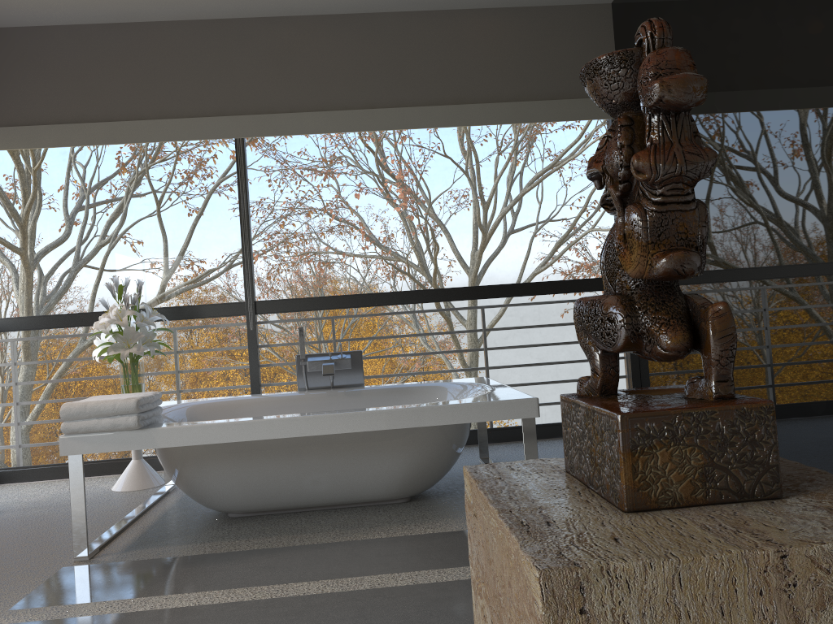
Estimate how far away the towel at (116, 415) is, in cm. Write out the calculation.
Opposite edges: (60, 418), (162, 409)
True size ≈ 42.8 cm
Size in the image = √((162 - 60)² + (418 - 409)²) = 102 px
Focal length ≈ 720 px
Distance = focal length × true size / size in the image = 720 × 42.8 / 102 = 302.1 cm
